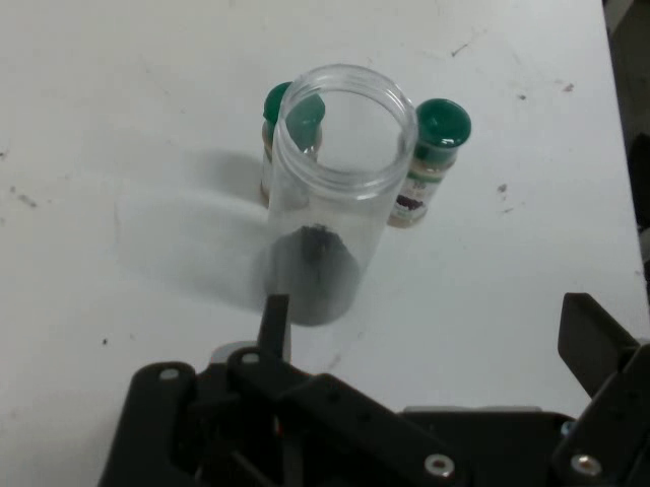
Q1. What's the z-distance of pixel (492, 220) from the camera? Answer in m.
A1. 0.465 metres

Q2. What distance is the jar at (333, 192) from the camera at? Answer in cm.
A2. 26.6 centimetres

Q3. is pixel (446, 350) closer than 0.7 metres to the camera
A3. Yes

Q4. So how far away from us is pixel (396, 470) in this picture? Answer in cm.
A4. 9.4 centimetres

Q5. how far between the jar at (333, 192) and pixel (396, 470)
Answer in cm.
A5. 18.1 centimetres

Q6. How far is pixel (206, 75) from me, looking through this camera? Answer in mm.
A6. 500 millimetres

